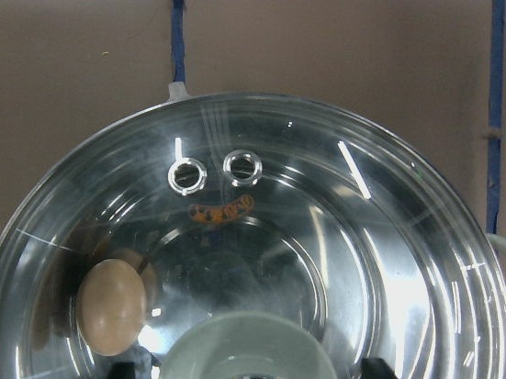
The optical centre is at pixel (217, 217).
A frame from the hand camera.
Give the 3D coordinates of the lid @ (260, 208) relative to the camera origin, in cm, with the axis convention x right, y up, z forward.
Answer: 2.7, 0.5, 26.9
Relative to the camera, where is the tan egg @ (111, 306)? Axes are x right, y up, z forward; units are cm.
Answer: -6.2, -5.3, 25.0
